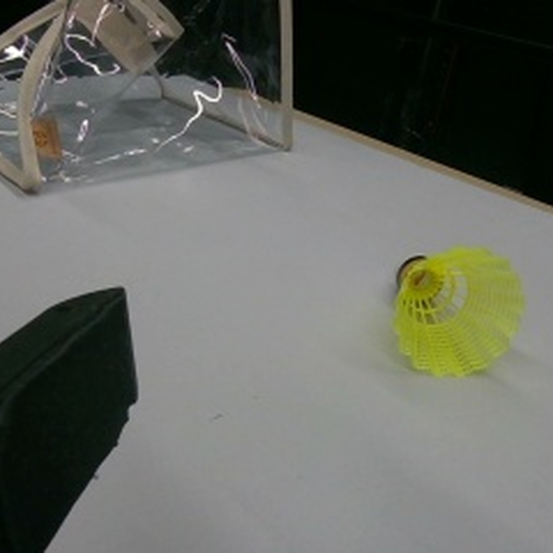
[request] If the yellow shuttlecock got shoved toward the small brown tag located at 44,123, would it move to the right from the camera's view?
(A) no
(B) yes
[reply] A
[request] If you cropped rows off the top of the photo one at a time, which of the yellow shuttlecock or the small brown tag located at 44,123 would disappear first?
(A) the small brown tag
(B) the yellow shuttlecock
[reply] A
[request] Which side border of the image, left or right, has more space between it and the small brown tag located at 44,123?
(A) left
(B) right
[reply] B
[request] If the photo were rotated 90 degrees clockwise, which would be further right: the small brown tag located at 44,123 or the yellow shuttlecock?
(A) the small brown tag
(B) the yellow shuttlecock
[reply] A
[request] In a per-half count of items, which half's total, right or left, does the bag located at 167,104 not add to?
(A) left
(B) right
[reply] B
